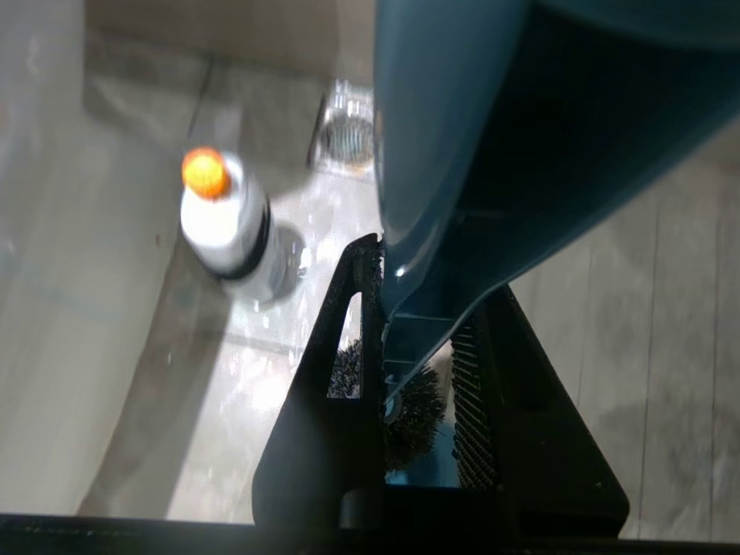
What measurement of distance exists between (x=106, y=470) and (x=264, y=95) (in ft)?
1.630

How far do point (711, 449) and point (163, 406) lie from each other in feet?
2.051

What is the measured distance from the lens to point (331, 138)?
0.640 m

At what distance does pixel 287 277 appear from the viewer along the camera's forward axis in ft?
1.979

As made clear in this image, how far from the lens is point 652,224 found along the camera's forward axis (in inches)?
23.63

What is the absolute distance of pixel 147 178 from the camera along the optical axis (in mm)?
530

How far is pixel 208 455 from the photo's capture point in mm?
555

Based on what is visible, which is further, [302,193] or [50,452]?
[302,193]

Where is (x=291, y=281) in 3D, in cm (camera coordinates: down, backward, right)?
(0.5, -60.3, -9.6)

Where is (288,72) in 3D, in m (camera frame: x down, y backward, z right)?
(-0.273, -0.661, -0.109)

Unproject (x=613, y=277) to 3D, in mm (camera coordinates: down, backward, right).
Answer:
(0, -584, 287)

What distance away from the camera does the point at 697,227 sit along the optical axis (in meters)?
0.604

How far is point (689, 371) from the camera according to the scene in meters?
0.570

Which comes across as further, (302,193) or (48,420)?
(302,193)

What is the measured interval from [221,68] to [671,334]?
25.92 inches

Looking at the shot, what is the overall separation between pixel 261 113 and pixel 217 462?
43.6 cm

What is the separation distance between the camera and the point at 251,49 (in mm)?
630

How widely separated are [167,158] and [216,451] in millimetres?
340

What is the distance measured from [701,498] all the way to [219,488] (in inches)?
21.14

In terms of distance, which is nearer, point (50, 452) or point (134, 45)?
point (50, 452)

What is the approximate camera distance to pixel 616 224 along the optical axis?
0.601 meters
